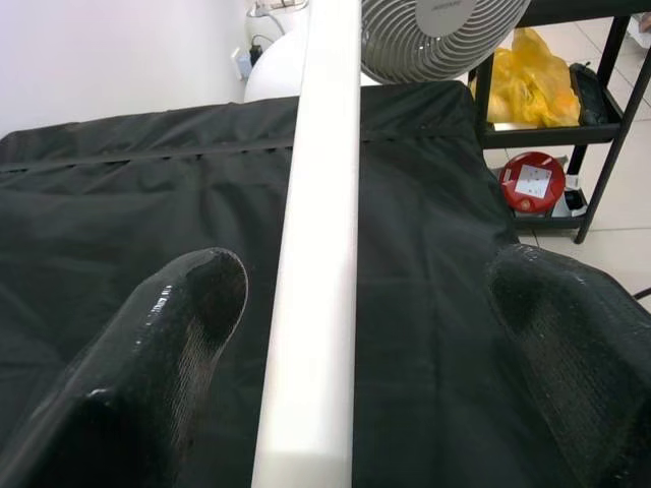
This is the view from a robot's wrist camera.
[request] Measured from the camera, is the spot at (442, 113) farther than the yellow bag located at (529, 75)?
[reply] nope
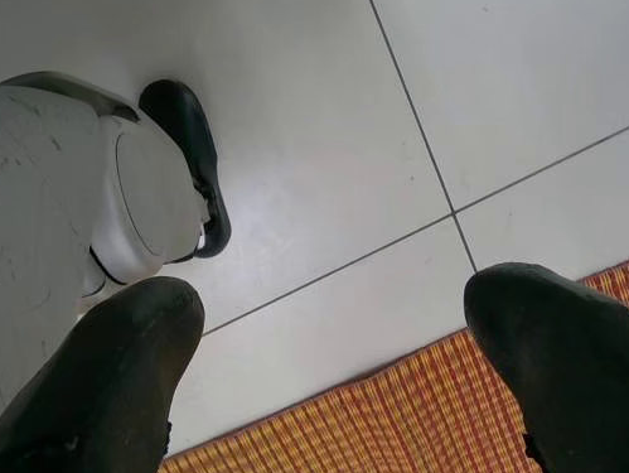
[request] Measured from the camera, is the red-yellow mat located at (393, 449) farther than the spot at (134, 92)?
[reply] yep
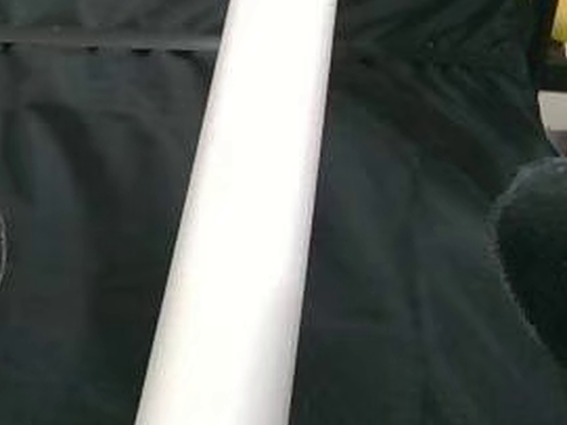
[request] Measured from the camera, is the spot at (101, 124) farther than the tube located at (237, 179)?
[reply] yep
